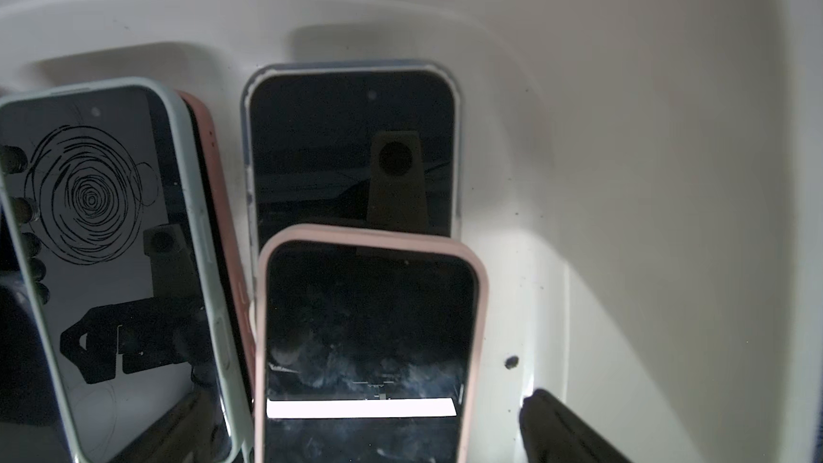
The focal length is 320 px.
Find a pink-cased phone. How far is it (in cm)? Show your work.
Location: (366, 361)
Edge pixels: (255, 366), (478, 374)
Span in pixels = √((478 - 255)² + (374 - 366)²) = 223 px
Physical span ≈ 7.5 cm
Distance = focal length × physical span / span in pixels = 320 × 7.5 / 223 = 10.8 cm
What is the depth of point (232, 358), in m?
0.141
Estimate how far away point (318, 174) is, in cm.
10.9
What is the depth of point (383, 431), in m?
0.112
